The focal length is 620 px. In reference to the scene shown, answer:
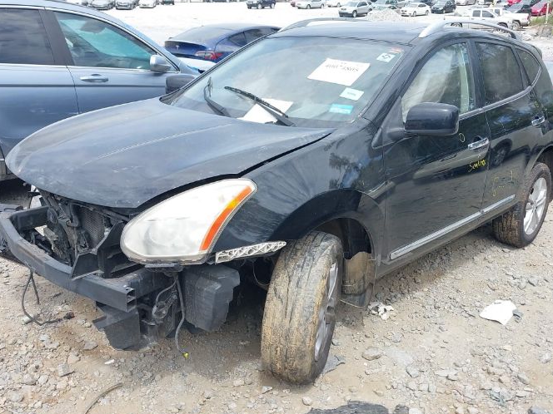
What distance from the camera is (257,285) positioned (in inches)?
131

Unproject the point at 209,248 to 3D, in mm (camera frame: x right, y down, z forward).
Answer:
(-283, 178, 2612)

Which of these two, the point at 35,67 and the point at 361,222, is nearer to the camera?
the point at 361,222

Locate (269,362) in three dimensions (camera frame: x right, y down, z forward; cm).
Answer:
(-3, 75, 299)

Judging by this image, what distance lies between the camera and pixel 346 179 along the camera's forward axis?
121 inches

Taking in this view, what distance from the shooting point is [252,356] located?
11.0 ft

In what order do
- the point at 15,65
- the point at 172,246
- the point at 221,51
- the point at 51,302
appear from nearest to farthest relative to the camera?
1. the point at 172,246
2. the point at 51,302
3. the point at 15,65
4. the point at 221,51

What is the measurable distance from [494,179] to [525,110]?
723 mm

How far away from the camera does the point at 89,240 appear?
2.98 meters

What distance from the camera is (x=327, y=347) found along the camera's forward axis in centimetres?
320

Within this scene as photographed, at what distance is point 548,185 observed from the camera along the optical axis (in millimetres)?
5301

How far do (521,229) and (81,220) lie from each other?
357cm

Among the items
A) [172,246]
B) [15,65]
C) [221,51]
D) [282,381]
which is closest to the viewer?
[172,246]

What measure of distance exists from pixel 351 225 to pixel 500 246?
2.35 meters

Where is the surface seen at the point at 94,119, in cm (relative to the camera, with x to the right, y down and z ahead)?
(-110, -53, 375)

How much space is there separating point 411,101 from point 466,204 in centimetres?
94

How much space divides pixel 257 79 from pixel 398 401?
2105 mm

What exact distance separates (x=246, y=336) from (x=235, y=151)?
117 centimetres

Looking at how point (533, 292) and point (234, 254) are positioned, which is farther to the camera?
point (533, 292)

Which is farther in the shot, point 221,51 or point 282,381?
point 221,51

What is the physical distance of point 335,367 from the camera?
11.0 ft

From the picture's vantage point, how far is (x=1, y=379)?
313 cm

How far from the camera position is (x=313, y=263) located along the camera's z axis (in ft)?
9.60
